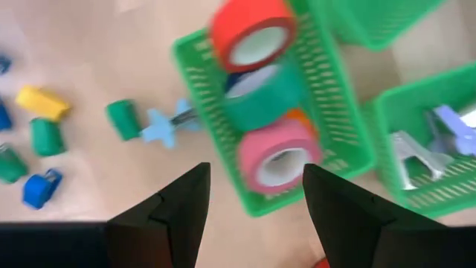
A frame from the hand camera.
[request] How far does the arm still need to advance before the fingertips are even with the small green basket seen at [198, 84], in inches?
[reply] Looks like 3.6 inches.
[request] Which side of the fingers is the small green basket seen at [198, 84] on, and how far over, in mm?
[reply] Close to 40 millimeters left.
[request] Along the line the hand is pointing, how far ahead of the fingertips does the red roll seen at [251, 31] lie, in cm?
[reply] 7.2 centimeters in the pointing direction.
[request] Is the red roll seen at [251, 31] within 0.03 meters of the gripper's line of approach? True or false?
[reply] False
